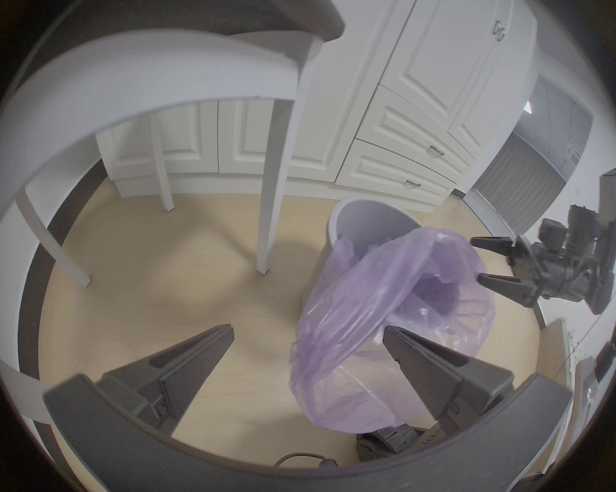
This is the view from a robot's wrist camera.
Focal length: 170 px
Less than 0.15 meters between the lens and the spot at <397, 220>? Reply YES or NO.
NO.
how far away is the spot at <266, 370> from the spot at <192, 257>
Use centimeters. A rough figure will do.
31 centimeters.
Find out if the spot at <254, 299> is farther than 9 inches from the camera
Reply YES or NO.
YES.
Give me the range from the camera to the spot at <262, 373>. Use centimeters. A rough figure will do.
26 centimeters.
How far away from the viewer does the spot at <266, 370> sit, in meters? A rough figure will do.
0.26 meters.
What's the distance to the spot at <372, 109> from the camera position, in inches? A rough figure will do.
15 inches.
